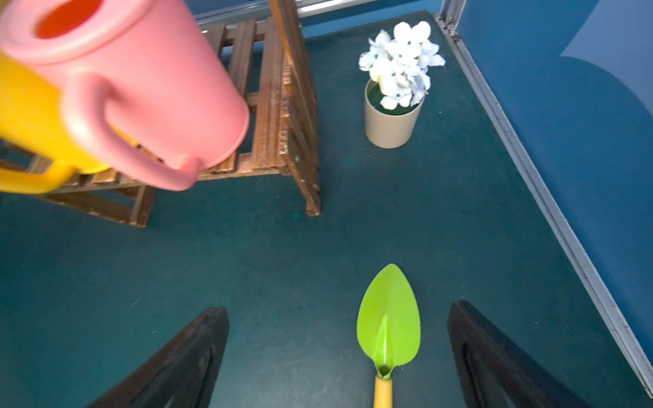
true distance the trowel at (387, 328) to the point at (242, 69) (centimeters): 33
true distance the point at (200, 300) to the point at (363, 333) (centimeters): 23
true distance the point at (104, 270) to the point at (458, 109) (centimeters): 63
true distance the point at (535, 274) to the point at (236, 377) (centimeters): 40
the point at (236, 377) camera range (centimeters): 28
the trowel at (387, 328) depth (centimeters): 27
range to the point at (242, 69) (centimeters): 28
